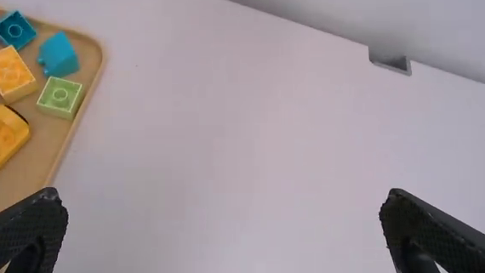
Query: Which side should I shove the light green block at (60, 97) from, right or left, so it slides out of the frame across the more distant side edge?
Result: Left
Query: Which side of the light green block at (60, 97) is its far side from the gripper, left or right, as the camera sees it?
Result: Left
